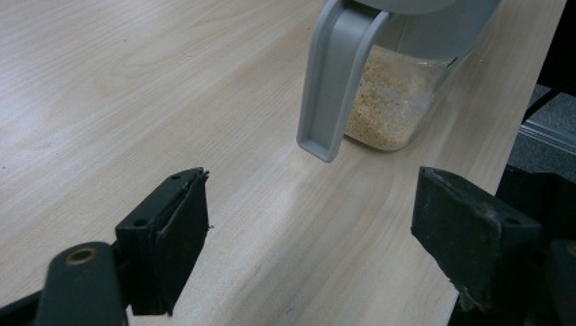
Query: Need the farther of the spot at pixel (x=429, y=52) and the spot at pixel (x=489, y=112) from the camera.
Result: spot at pixel (x=489, y=112)
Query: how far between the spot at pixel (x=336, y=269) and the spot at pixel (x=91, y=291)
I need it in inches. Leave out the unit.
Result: 4.5
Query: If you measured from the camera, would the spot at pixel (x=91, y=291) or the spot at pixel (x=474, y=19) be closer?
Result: spot at pixel (x=91, y=291)
